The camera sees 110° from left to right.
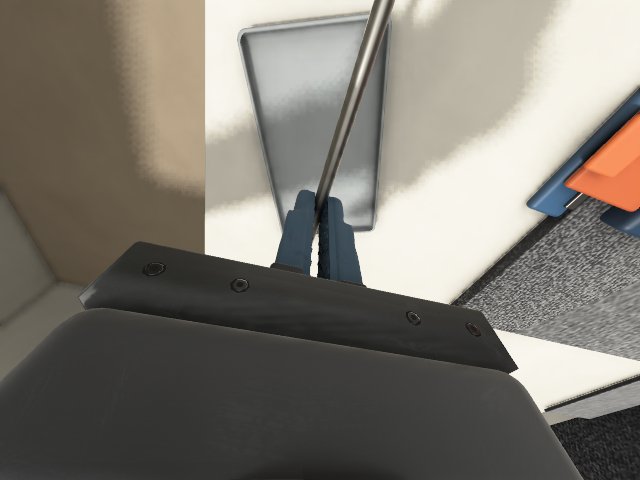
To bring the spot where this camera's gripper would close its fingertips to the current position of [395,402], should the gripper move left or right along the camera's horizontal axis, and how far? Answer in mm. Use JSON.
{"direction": "right", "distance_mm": 17}

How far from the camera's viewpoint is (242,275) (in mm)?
61

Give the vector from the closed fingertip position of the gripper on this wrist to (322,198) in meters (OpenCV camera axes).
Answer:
(0.003, -0.003, -0.015)

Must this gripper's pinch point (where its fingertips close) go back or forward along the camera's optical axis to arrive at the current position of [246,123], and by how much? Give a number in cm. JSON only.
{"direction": "forward", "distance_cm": 7.3}

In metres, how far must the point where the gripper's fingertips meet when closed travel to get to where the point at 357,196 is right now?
0.128

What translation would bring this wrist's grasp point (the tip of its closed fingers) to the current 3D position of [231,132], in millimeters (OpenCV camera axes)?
(-89, -87, 78)

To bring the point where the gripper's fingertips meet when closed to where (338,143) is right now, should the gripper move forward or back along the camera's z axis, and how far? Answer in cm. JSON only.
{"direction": "back", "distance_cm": 3.4}

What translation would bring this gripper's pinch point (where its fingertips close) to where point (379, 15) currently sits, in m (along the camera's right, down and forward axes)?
(0.025, -0.065, -0.064)

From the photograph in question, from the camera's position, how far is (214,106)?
215 millimetres

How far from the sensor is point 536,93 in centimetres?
20.4

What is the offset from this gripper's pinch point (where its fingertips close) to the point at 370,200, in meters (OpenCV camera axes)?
(0.062, -0.025, 0.119)

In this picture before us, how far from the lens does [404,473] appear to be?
3.8 cm

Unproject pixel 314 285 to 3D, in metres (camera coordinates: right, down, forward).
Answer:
(-0.002, 0.013, 0.066)

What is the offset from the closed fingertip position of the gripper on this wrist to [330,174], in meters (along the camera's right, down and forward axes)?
(0.008, -0.015, -0.024)

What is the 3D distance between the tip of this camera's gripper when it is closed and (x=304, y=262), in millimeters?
68

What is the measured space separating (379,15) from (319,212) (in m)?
0.092

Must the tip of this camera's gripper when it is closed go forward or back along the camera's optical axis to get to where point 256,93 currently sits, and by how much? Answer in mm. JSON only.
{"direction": "forward", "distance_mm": 54}

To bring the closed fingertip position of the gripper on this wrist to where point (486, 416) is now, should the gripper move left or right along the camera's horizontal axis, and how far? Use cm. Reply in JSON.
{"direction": "right", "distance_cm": 3.8}
